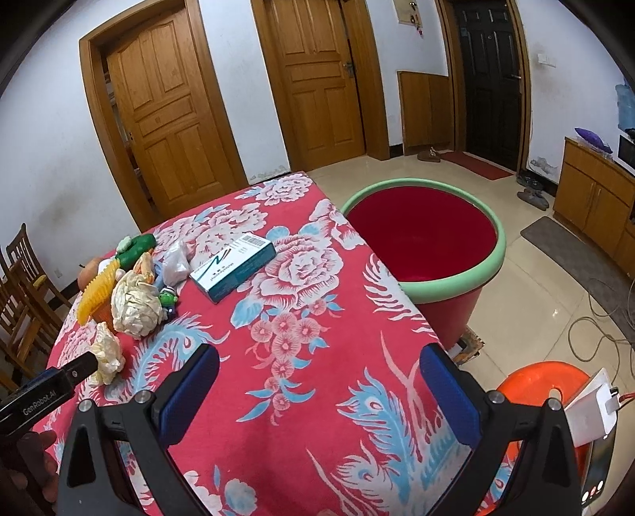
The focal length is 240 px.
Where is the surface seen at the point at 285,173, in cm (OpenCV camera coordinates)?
(-26.8, -83.6, 185.1)

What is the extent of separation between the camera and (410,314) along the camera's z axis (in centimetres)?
18.0

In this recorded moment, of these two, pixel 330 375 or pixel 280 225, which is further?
pixel 280 225

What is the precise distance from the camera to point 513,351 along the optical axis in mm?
595

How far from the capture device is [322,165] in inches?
85.22

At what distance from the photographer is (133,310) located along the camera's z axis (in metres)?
0.182

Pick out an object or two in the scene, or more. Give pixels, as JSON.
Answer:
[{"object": "low wooden cabinet", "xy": [591, 199]}, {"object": "orange stool", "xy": [543, 381]}]

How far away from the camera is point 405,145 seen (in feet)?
6.759

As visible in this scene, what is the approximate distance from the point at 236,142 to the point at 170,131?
634mm

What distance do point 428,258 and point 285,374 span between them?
394mm

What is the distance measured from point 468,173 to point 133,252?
2.262 meters

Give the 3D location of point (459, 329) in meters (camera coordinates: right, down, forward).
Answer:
(0.230, 0.087, 0.343)

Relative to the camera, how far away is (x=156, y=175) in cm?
165.1

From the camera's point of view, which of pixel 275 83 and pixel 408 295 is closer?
pixel 408 295

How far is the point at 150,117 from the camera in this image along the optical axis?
4.300 feet

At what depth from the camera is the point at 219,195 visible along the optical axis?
1927mm

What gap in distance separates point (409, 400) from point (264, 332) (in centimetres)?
12.4

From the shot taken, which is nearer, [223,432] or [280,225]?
[223,432]
